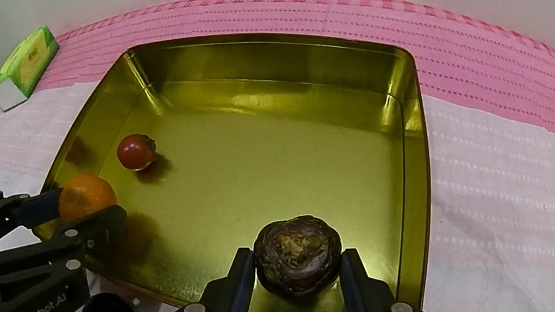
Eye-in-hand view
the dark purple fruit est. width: 3 centimetres
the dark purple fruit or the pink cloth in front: The dark purple fruit
